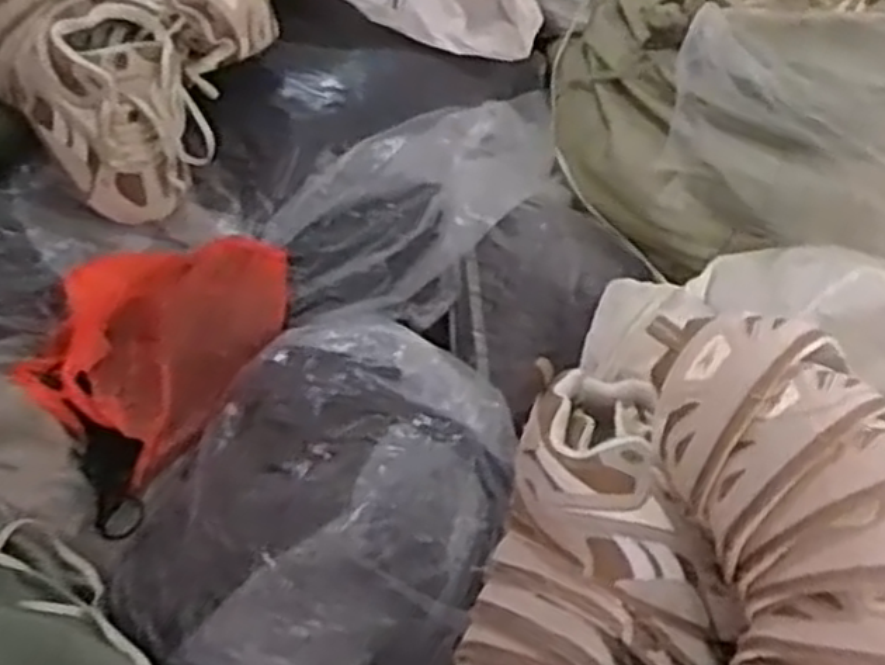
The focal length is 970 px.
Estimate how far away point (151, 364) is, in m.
0.915
